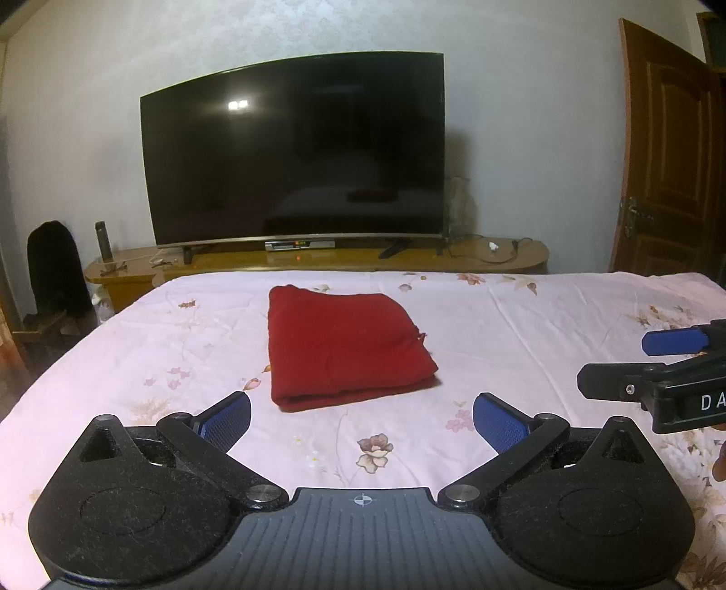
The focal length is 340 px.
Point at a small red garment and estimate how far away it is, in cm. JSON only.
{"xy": [336, 349], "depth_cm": 46.4}
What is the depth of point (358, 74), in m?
0.950
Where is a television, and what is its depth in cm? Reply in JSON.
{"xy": [316, 146], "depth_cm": 107.5}
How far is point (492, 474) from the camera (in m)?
0.065
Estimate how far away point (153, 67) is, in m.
1.090
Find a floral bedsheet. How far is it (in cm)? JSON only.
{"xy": [515, 336], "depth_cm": 55.4}
